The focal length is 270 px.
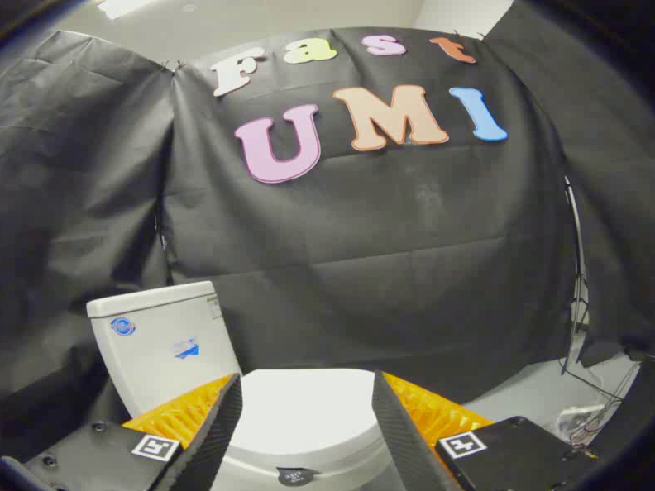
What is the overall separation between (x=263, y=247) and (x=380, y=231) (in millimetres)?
374

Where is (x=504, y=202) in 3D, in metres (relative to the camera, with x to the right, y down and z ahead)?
(0.617, -0.193, 0.798)

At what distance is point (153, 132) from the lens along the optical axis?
2.791ft

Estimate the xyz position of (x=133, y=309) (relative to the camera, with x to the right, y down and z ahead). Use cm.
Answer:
(-39.3, 13.8, 43.4)

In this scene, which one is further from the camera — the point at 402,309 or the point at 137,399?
the point at 402,309

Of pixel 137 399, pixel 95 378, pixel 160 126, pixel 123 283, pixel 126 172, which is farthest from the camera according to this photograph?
pixel 160 126

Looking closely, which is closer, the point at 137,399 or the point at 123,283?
the point at 137,399

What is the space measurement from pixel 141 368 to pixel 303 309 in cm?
52.5

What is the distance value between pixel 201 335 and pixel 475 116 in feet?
4.072

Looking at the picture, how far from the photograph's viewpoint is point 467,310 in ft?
2.569

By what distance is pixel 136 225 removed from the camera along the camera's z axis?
746 mm

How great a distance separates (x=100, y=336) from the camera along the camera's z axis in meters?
0.365

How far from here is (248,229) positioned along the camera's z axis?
869 millimetres

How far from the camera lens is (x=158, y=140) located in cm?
86.3

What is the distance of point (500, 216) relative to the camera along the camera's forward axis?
0.794 meters

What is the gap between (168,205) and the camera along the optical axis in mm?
902

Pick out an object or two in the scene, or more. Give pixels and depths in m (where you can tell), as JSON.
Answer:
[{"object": "grey floor", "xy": [521, 397], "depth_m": 0.643}, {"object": "white ceiling", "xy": [273, 11]}, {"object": "small dark round badge", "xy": [295, 476]}, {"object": "toilet lid", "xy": [306, 417]}, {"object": "white tank", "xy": [162, 350], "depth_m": 0.453}, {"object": "black cloth wall", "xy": [405, 248], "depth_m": 0.816}]

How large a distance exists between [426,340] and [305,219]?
1.949 feet
